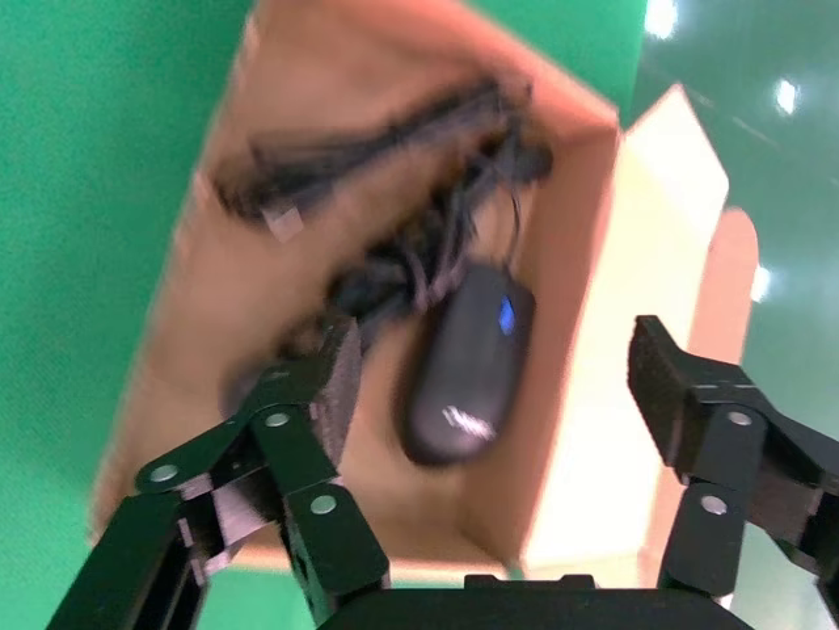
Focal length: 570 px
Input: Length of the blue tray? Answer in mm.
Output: I can't see the blue tray here.
